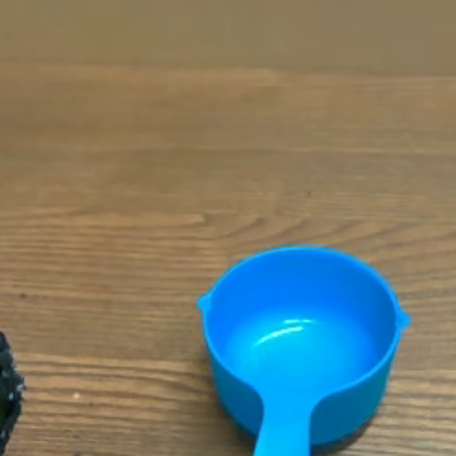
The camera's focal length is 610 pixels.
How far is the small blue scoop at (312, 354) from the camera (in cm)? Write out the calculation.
True size ≈ 9.2 cm
Edge pixels: (278, 249), (341, 440)
Size in pixels = √((341 − 278)² + (440 − 249)²) = 201 px
Distance = focal length × true size ÷ size in pixels = 610 × 9.2 ÷ 201 = 27.9 cm
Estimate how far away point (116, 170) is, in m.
0.447
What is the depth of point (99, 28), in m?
0.605
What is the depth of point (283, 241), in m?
0.380
